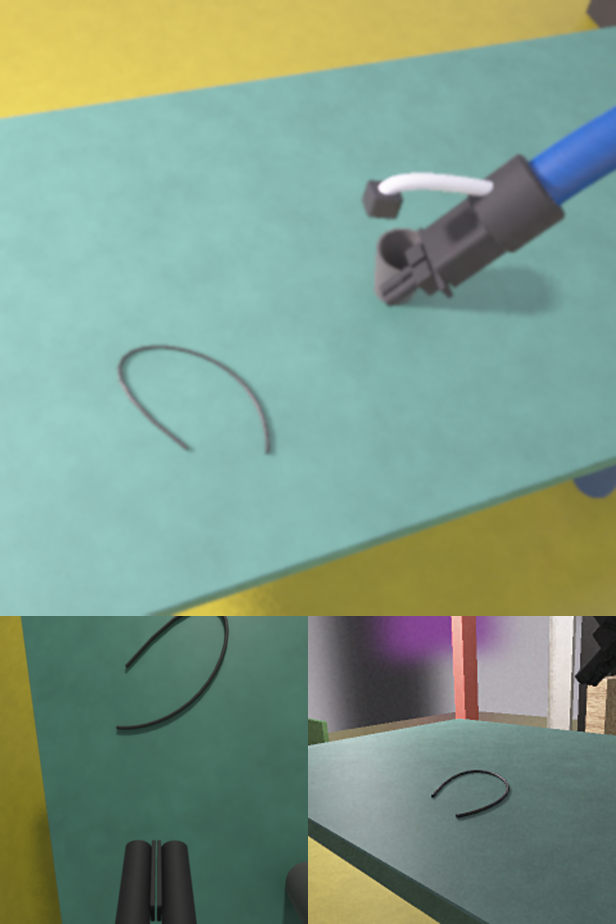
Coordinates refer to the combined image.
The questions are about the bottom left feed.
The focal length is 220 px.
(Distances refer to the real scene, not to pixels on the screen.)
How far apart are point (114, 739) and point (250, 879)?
0.769 feet

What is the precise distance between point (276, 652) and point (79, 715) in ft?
0.88

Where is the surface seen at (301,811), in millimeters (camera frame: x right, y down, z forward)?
(160, 46, 239)

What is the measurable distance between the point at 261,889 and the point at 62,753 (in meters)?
0.30

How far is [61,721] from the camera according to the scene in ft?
1.05

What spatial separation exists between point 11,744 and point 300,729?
1.28 m

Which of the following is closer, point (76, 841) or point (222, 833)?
point (222, 833)

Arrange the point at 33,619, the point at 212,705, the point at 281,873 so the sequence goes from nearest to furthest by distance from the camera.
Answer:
the point at 281,873, the point at 212,705, the point at 33,619

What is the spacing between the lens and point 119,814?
0.28m

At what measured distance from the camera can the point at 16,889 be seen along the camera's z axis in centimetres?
103.0

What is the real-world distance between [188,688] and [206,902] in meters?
0.26

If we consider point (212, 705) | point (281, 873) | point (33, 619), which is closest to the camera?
point (281, 873)

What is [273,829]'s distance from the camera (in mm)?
242

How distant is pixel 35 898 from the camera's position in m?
1.00

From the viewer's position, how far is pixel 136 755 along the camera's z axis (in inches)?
11.32

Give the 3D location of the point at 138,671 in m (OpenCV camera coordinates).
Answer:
(-0.022, -0.137, 0.304)

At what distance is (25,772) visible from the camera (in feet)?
3.63

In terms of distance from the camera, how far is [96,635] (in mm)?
326

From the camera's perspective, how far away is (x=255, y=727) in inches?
10.26

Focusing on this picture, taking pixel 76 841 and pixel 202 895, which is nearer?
pixel 202 895

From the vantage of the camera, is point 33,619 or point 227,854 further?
point 33,619

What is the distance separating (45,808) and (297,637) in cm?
110.8

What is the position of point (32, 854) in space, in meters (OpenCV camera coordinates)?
(-0.576, 0.399, 1.037)
